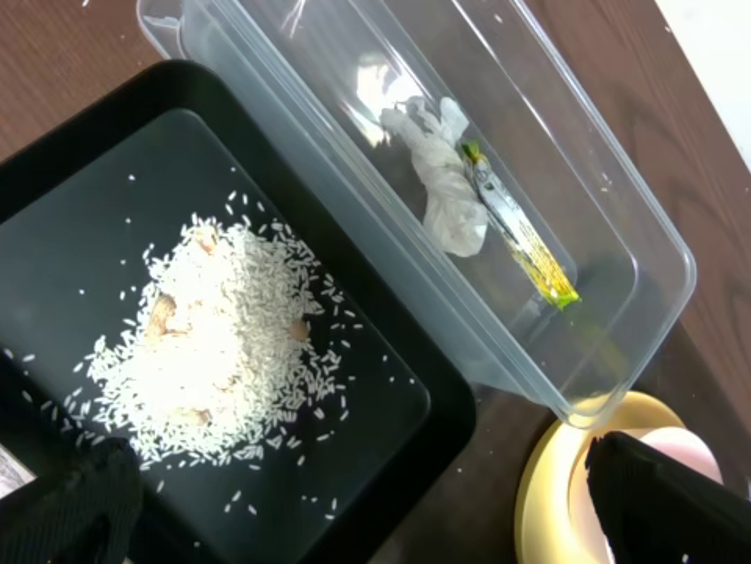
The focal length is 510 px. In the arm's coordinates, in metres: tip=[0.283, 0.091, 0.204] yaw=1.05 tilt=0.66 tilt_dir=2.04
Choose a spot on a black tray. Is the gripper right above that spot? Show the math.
Black tray: at (28, 237)
Spot straight below the gripper: (211, 368)
Offset right in the picture ≈ -0.093 m
Offset up in the picture ≈ 0.068 m
Picture right, in the arm's axes = (cos(yaw), sin(yaw)) = (cos(1.05), sin(1.05)) = (0.498, 0.867)
Picture up, in the arm's axes = (-sin(yaw), cos(yaw)) = (-0.867, 0.498)
Move = offset right × picture right + offset up × picture up = -0.093 × (0.498, 0.867) + 0.068 × (-0.867, 0.498) = (-0.105, -0.047) m
Goal = tip + move = (0.283, 0.091) + (-0.105, -0.047) = (0.178, 0.044) m
Distance to move = √((-0.105)² + (-0.047)²) = 0.115 m
Lined up (within 0.02 m)? 0.115 ≥ 0.02, so no
